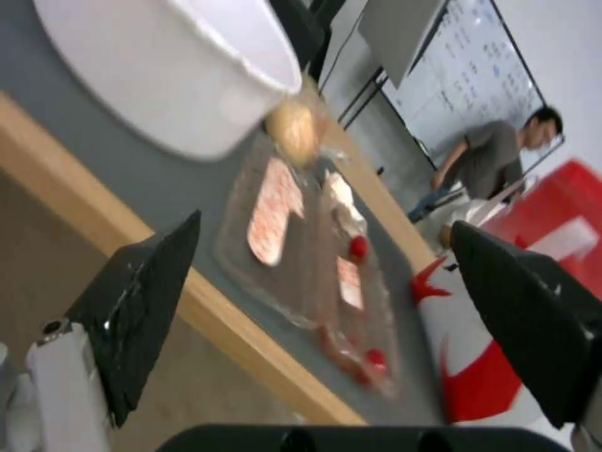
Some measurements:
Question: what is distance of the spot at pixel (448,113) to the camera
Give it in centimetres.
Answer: Its depth is about 282.5 centimetres.

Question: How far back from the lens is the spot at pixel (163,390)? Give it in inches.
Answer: Close to 36.3 inches.

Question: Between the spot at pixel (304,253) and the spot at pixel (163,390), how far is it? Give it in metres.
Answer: roughly 0.806 metres

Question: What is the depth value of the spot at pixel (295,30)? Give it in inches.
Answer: It's 24.8 inches away.

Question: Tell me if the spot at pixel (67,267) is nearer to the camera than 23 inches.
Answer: No.

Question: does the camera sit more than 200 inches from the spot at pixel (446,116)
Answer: No.

